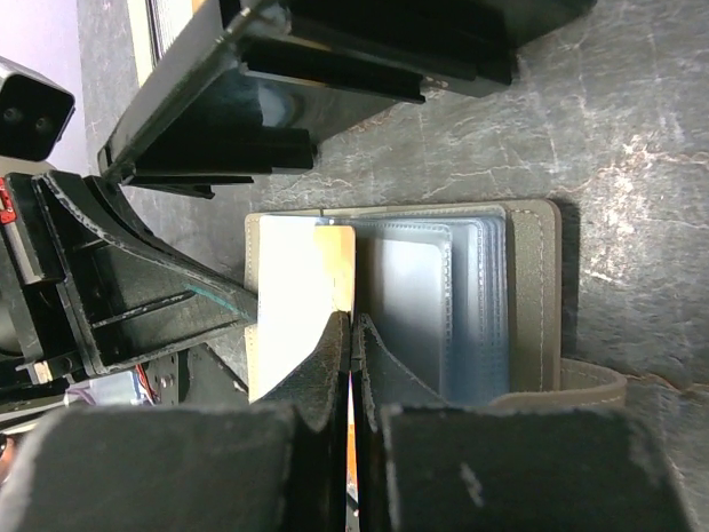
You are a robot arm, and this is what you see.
distance from camera to the spot at pixel (293, 328)?
The spot at pixel (293, 328) sits 205 millimeters from the camera.
Is the spot at pixel (53, 29) more remote from the camera than the spot at pixel (635, 74)?
yep
Find the depth of the spot at pixel (126, 33).
The range from the camera to the spot at pixel (126, 33) is 364 millimeters.
The spot at pixel (634, 263) or the spot at pixel (300, 319): which one is nearer the camera?
In the comparison between the spot at pixel (634, 263) and the spot at pixel (300, 319), the closer to the camera is the spot at pixel (634, 263).
What's the camera's distance to the spot at pixel (369, 343)?
In camera coordinates, the spot at pixel (369, 343) has a depth of 113 millimeters.
